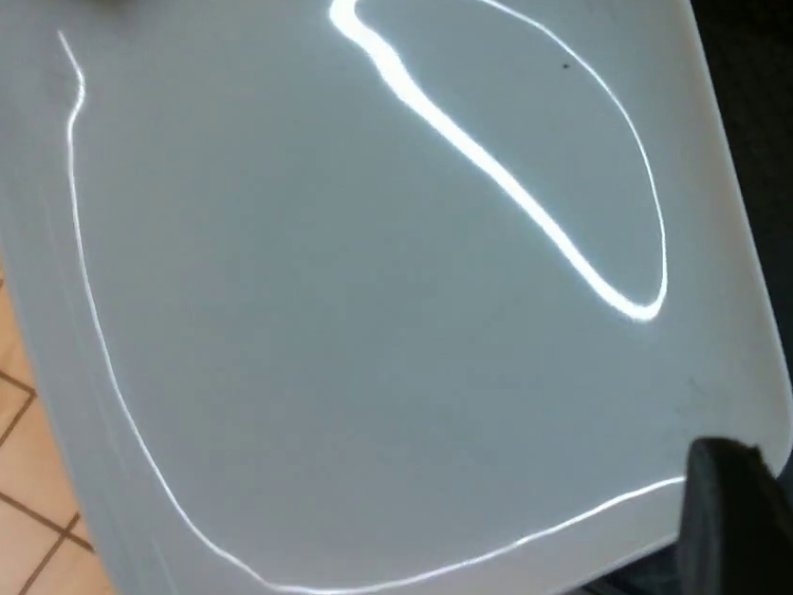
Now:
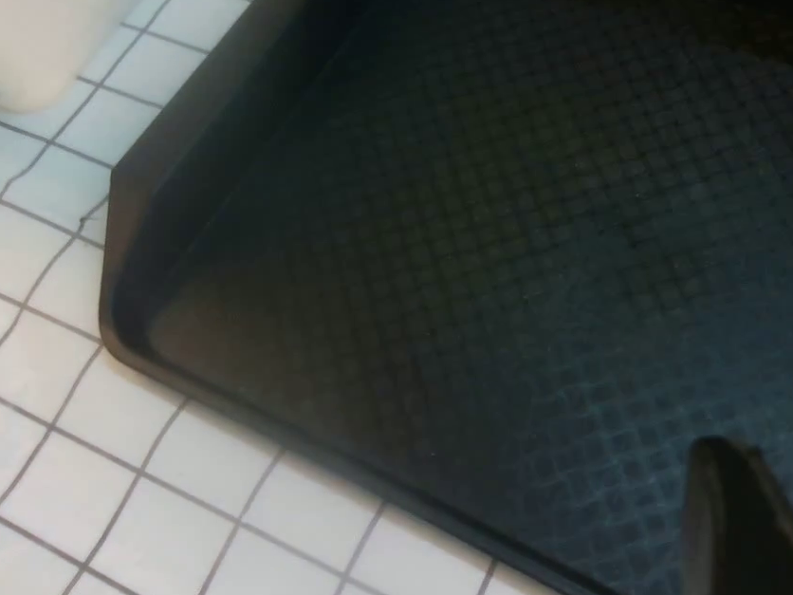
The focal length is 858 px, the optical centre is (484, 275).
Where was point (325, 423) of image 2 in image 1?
hidden
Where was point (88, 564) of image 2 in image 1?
[69, 530]
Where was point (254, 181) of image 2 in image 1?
hidden
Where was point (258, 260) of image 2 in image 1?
hidden
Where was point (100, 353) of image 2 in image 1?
hidden
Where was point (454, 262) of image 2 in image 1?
hidden
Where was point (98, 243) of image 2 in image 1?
hidden
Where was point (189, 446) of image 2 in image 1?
hidden
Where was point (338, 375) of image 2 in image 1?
hidden
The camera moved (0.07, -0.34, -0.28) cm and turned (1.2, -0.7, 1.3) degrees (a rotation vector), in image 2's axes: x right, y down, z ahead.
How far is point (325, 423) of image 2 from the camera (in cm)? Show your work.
Same point in image 1: hidden, so can't triangulate
Estimated depth ≈ 35.2 cm
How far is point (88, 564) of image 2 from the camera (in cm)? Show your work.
Same point in image 1: (69, 530)
Lens distortion: small
With the camera's turn undone = (69, 530) rotated by (-1.2, 0.7, -1.3) degrees = (85, 557)
Shift in y = 557 - 564 = -7 px, too small to triangulate
Estimated depth ≈ 33.8 cm
